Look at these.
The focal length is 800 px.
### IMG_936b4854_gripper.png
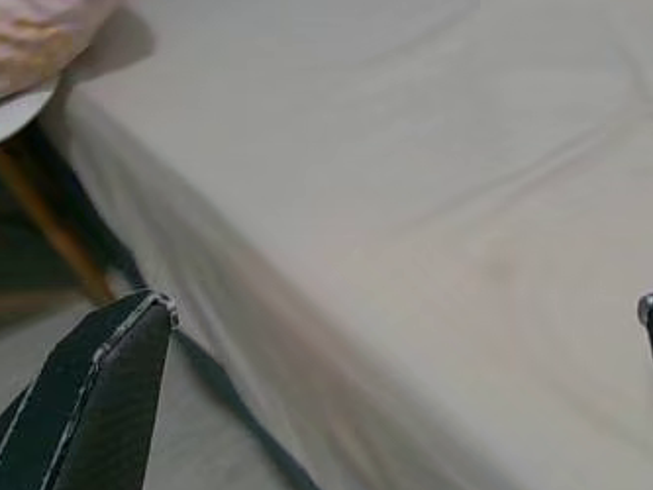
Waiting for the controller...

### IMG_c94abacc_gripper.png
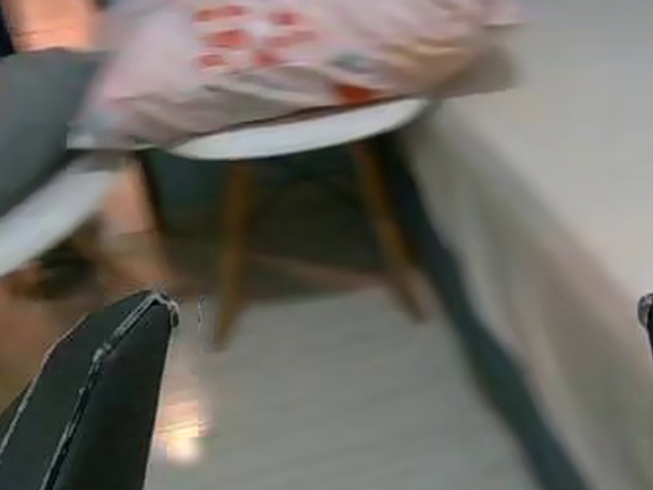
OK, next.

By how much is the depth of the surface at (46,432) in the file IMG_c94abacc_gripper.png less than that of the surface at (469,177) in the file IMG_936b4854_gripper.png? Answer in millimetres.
660 millimetres
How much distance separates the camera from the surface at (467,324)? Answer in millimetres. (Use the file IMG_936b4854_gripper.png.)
approximately 605 millimetres
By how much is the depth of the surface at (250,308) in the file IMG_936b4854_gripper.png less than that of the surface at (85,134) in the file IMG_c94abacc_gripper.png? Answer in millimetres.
379 millimetres
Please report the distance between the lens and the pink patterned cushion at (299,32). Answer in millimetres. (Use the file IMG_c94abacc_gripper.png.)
approximately 1094 millimetres
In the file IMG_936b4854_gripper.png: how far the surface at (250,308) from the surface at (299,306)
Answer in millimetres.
approximately 90 millimetres
